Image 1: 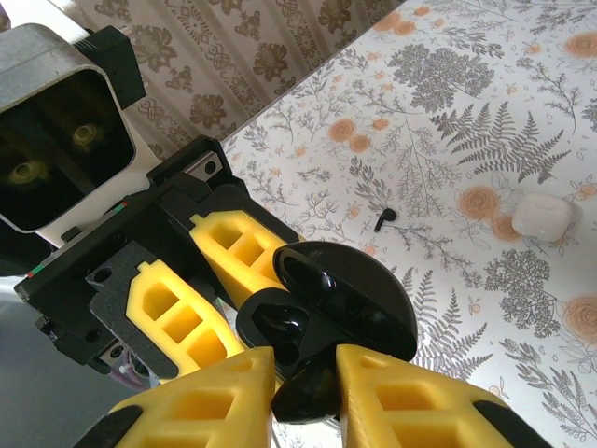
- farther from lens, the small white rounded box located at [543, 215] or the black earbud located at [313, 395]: The small white rounded box
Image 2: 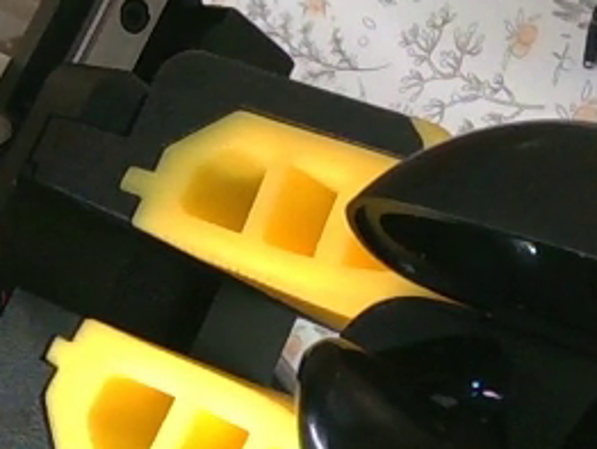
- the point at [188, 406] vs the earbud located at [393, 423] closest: The earbud located at [393, 423]
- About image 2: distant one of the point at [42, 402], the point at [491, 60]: The point at [491, 60]
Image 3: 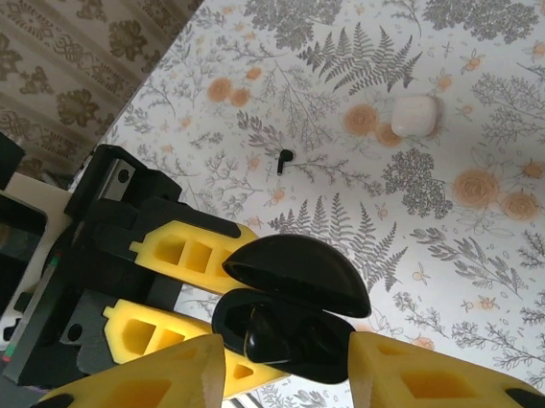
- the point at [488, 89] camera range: 38.8 centimeters
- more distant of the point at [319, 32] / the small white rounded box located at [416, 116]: The point at [319, 32]
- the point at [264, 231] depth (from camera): 44.6 centimeters
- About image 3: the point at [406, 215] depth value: 38.5 centimeters
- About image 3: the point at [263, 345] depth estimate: 11.1 centimeters
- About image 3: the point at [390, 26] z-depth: 45.8 centimeters
